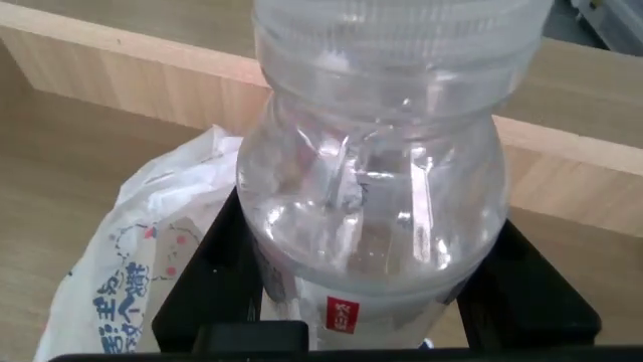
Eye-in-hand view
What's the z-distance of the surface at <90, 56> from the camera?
0.497 metres
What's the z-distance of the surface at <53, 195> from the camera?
0.453 metres
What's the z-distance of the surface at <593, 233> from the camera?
0.539 metres
